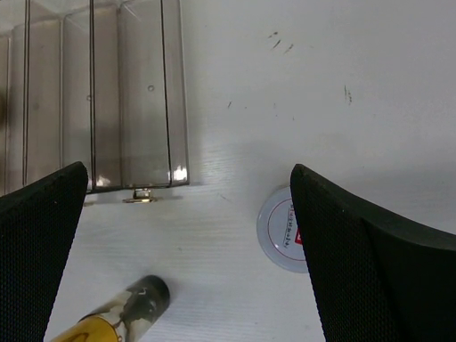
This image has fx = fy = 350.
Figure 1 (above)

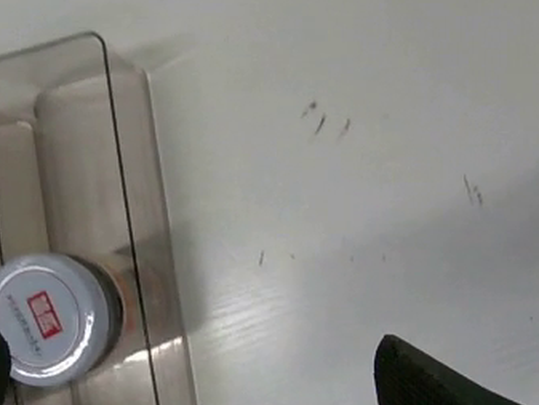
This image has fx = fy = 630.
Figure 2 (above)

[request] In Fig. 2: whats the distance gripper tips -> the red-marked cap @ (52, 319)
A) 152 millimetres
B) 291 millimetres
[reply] A
